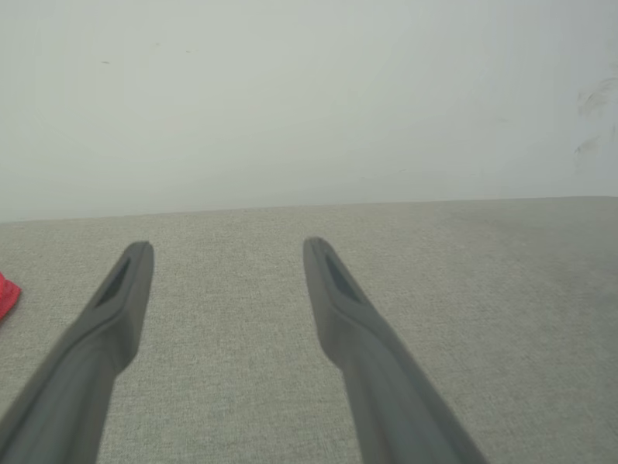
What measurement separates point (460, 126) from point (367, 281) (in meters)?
0.468

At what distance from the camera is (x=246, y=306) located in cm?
29.7

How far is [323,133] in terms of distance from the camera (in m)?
0.633

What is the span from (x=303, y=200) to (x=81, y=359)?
626mm

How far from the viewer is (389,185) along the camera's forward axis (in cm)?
71.6

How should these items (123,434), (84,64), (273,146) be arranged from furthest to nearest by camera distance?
(273,146)
(84,64)
(123,434)

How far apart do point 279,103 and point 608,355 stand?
0.485m

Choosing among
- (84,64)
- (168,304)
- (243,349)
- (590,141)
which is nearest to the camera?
(243,349)

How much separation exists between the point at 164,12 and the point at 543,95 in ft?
2.107

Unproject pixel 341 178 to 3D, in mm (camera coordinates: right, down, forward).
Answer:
(55, -94, 683)

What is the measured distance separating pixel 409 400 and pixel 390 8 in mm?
627

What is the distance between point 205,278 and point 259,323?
0.072 meters

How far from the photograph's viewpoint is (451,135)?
27.56 inches

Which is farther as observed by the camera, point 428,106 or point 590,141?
point 590,141

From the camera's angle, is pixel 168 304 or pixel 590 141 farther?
pixel 590 141

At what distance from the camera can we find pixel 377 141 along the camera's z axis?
0.667m

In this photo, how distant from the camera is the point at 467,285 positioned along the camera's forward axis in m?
0.352

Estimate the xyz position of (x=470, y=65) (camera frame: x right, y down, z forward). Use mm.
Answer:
(257, -269, 646)

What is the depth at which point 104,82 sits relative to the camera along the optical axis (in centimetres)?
50.4

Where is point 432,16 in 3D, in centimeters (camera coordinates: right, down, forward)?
(18.4, -32.5, 59.2)

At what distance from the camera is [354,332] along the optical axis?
0.252 feet

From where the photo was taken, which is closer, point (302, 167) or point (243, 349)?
point (243, 349)

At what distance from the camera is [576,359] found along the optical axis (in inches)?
11.41
